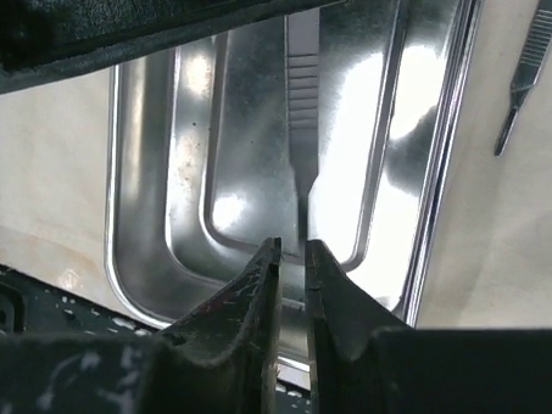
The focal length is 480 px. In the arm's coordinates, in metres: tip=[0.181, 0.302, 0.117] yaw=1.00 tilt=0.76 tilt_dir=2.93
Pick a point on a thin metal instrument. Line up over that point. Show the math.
Thin metal instrument: at (544, 21)
Where the gripper would land: (361, 195)
Gap right in the image: about 0.078 m
Gap up in the image: about 0.082 m
Image right, in the arm's axes = (cos(yaw), sin(yaw)) = (cos(1.00), sin(1.00)) = (0.540, 0.841)
Image up, in the arm's axes = (-sin(yaw), cos(yaw)) = (-0.841, 0.540)
Move = gap right * image right + gap up * image up = 0.078 * (0.540, 0.841) + 0.082 * (-0.841, 0.540) = (-0.027, 0.110) m
New position = tip + move = (0.181, 0.302) + (-0.027, 0.110) = (0.154, 0.412) m
Length of the move = sqrt((-0.027)^2 + 0.110^2) = 0.113 m
Already lined up (within 0.02 m)? 0.113 >= 0.02, so no
